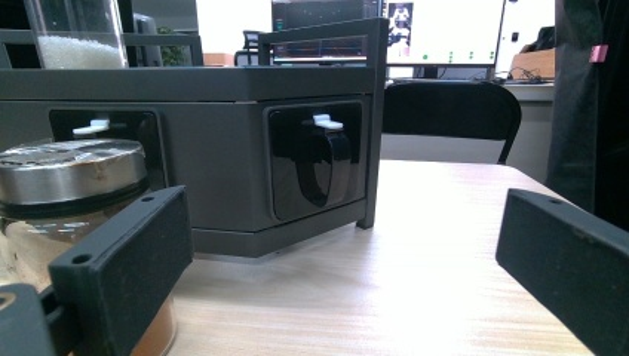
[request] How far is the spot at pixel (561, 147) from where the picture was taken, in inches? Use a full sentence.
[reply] The spot at pixel (561, 147) appears at a camera distance of 47.4 in.
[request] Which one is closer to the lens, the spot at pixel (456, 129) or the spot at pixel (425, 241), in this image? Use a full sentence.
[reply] Comparing the spot at pixel (456, 129) and the spot at pixel (425, 241), the smaller distance from the camera belongs to the spot at pixel (425, 241).
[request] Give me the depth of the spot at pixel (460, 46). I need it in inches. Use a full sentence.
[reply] The photo places the spot at pixel (460, 46) at a depth of 67.2 in.
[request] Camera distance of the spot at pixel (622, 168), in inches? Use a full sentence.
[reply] The spot at pixel (622, 168) appears at a camera distance of 43.5 in.
